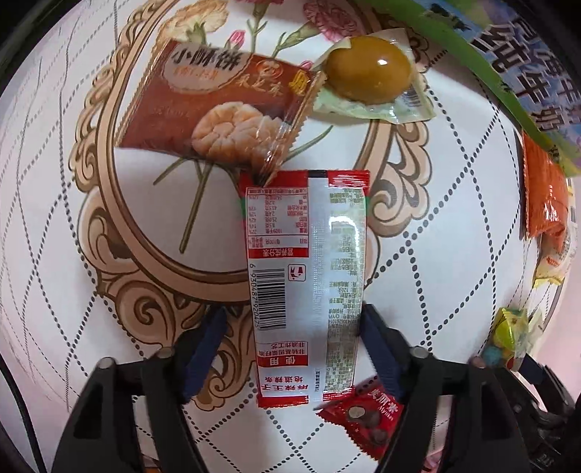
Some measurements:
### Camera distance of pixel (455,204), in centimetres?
Roughly 11.9 cm.

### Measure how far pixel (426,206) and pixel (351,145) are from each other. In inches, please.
Roughly 2.3 in.

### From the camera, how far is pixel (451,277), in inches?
4.8 in, roughly.

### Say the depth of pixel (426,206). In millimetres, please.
Maybe 118 mm.

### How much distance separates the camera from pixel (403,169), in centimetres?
Close to 11.6 cm.

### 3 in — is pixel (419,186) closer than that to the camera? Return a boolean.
False

